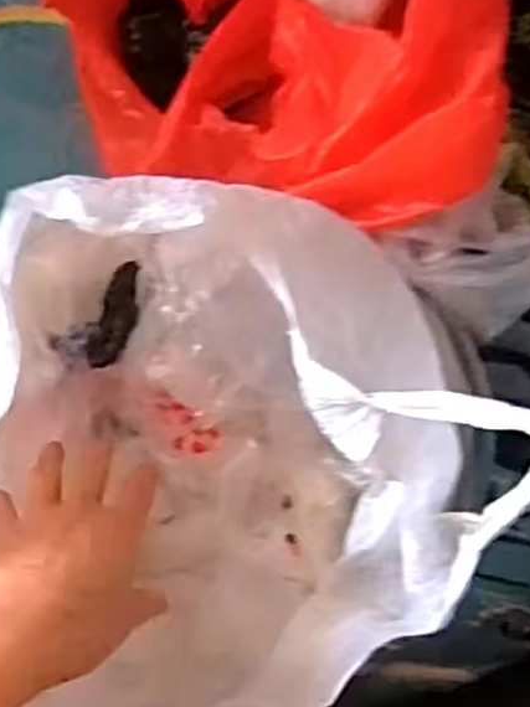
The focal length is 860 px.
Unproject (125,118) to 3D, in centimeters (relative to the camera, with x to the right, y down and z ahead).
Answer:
(-9.8, -16.0, 62.1)

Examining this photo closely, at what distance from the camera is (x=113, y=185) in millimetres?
413

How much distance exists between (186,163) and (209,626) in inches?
12.04

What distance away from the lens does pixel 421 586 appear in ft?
1.578

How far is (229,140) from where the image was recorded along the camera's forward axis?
601mm

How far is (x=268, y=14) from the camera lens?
23.30 inches

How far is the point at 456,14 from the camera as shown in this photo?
57.0cm

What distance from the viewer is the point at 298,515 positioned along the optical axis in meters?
0.539

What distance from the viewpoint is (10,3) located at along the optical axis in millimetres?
675

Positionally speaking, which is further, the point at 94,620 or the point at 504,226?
the point at 504,226

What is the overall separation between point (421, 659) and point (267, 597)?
0.126 metres

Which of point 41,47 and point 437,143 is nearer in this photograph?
point 437,143

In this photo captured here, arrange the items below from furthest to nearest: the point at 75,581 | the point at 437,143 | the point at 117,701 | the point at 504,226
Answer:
1. the point at 504,226
2. the point at 437,143
3. the point at 117,701
4. the point at 75,581

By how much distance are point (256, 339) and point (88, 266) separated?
0.122 m

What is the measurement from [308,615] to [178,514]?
117 millimetres

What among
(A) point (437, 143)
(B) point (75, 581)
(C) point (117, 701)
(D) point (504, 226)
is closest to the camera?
(B) point (75, 581)

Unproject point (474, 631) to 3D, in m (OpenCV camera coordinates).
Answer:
(0.137, 0.182, 0.554)

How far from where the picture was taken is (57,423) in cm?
53.2

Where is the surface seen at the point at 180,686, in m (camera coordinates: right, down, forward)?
(-0.049, 0.196, 0.479)

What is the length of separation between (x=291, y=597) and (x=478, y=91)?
0.321 meters

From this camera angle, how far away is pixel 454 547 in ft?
1.569

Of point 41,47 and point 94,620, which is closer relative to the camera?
point 94,620

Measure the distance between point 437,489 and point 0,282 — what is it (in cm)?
25.7
